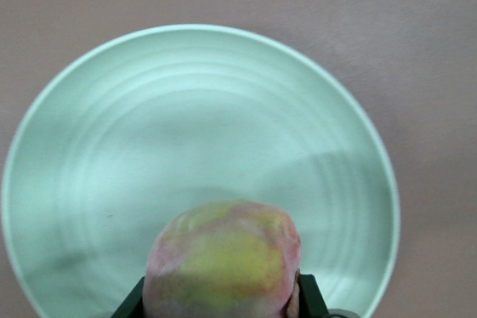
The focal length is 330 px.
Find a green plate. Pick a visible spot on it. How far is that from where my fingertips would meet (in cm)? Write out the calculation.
Where the fingertips would meet: pixel (227, 288), depth ≈ 16.4 cm
Green plate: pixel (104, 133), depth ≈ 19.9 cm
Ahead = object depth - fingertip depth = 19.9 - 16.4 = 3.5 cm
Right of the fingertips ≈ -7.8 cm
Down from the fingertips ≈ -8.1 cm
Total distance = √(ahead² + right² + down²) = √(3.5² + (-7.8)² + (-8.1)²) = 11.8 cm
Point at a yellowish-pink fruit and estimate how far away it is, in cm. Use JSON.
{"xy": [222, 296], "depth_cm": 11.2}
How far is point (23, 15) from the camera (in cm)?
19.1
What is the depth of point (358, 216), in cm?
19.6
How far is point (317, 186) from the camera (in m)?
0.20
